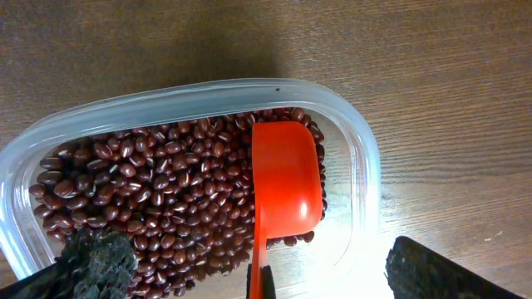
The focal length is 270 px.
how much further does the gripper need to advance to be level with the red plastic scoop
Give it in millimetres. Just the number.
29
Give the horizontal offset in the image from the fingertips to the red plastic scoop. Give it in millimetres.
11 to the right
